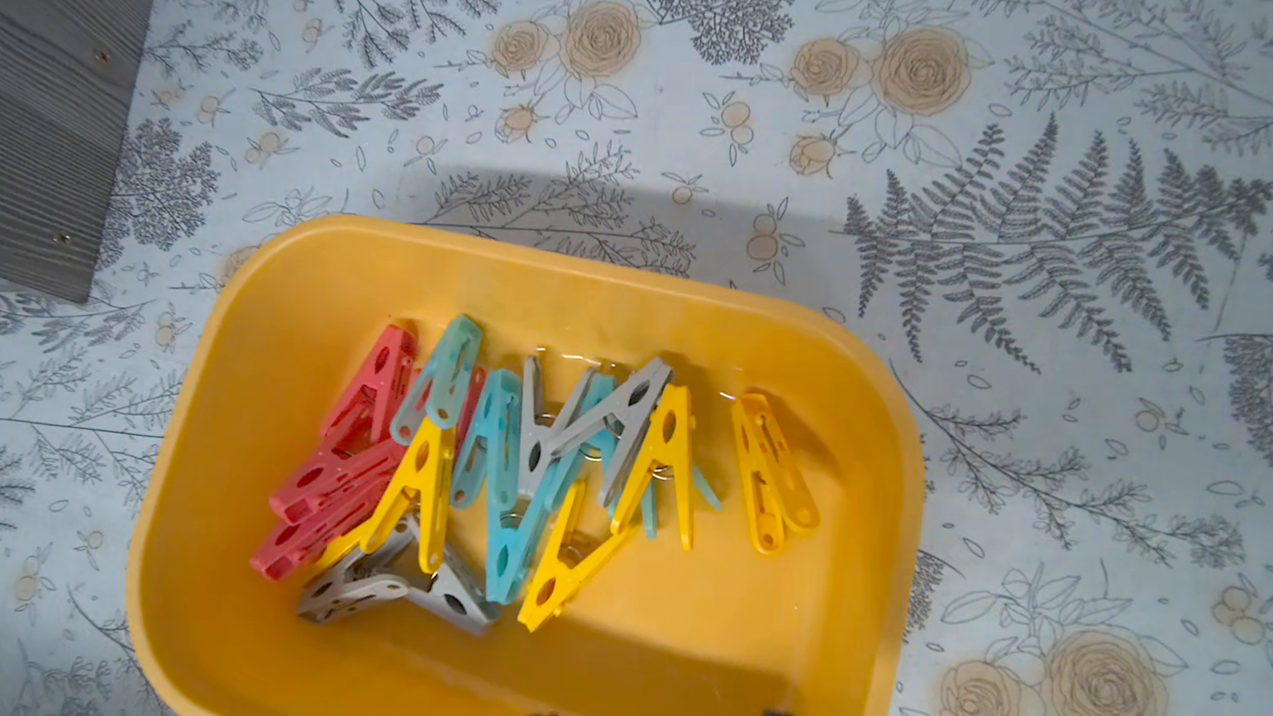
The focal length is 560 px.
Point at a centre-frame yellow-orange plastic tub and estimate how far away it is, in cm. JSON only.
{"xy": [387, 703], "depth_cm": 20.6}
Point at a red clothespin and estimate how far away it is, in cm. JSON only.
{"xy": [376, 393], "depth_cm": 25.2}
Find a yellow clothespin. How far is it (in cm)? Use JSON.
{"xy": [778, 499], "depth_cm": 20.7}
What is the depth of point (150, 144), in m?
0.305
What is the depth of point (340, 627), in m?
0.238
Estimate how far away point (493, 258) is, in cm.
18.7
